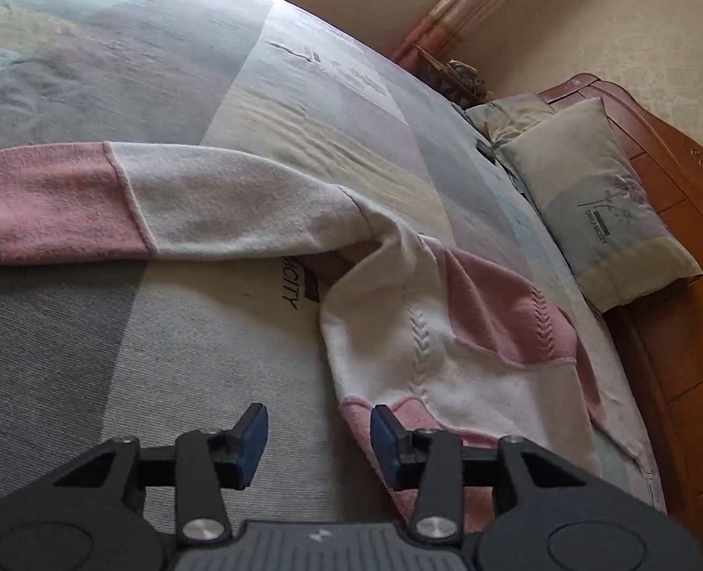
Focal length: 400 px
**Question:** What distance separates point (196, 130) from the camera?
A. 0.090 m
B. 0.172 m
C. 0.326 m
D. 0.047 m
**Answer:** C

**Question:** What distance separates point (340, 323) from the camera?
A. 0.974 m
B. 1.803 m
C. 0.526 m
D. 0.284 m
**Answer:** D

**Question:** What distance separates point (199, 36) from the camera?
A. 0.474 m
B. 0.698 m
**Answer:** A

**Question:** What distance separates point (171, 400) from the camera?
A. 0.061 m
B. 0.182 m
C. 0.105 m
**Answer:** B

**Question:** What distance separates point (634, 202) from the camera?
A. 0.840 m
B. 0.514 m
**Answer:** A

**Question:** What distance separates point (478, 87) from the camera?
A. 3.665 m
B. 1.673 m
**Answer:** B

